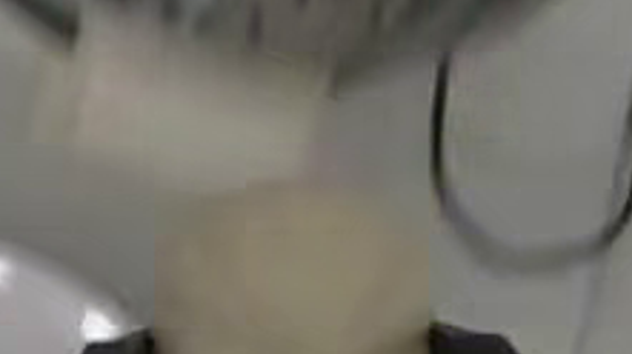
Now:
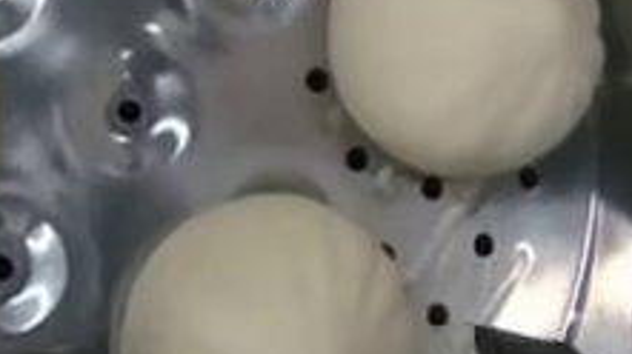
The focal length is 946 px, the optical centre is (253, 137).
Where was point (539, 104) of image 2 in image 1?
out of view
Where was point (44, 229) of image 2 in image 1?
out of view
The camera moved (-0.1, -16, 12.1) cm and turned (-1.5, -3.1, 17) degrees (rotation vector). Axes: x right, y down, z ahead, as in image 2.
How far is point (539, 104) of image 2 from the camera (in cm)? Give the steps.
In image 1: out of view, so can't triangulate
Depth by eye ≈ 22.9 cm
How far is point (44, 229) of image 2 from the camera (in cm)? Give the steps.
In image 1: out of view, so can't triangulate
Depth by eye ≈ 23.8 cm
